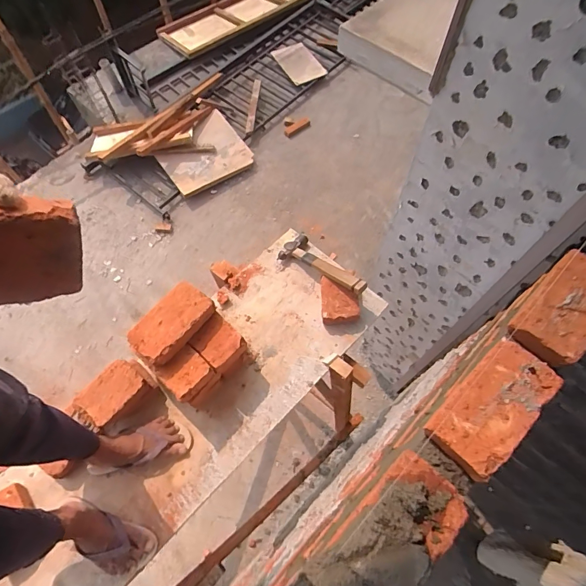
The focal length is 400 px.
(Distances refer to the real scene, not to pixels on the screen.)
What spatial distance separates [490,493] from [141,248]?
249.3 centimetres

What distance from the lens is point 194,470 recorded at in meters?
0.98

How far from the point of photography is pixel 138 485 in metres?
0.97

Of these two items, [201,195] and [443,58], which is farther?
[201,195]

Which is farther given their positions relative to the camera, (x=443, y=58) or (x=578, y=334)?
(x=443, y=58)

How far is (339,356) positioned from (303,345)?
104 millimetres

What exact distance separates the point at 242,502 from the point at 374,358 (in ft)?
3.33

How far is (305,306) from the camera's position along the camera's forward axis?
1.16 m

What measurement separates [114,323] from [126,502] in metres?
1.72

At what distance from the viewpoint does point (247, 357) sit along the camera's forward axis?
1.09 metres

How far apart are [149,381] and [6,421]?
1.379 feet

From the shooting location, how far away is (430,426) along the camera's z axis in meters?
0.57

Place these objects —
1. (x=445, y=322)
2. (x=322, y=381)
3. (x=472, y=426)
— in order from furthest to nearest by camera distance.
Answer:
(x=322, y=381)
(x=445, y=322)
(x=472, y=426)

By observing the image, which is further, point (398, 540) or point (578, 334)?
point (578, 334)

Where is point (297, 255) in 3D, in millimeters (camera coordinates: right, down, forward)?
(15, -113, 1199)

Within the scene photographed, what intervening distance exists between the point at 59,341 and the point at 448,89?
246.3 cm

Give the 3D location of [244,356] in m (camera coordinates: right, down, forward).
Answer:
(-0.133, 0.175, 1.093)

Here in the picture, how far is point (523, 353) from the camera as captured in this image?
0.59 m

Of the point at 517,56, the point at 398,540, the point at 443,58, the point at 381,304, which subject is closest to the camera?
the point at 398,540

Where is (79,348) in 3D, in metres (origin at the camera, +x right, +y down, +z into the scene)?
(-1.273, 0.333, 2.352)

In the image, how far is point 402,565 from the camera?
1.501ft

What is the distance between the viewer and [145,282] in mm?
2629

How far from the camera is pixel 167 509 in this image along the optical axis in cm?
94.6
